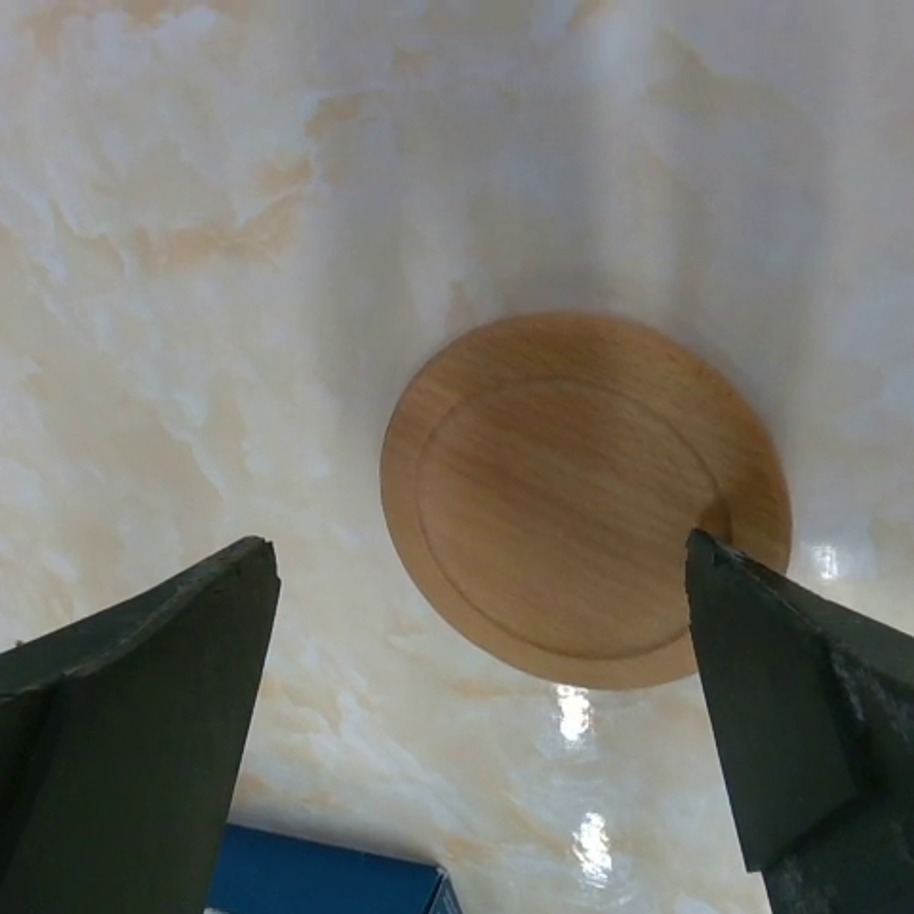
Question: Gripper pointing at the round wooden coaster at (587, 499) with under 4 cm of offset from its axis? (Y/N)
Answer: Y

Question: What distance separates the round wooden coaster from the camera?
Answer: 15.9 cm

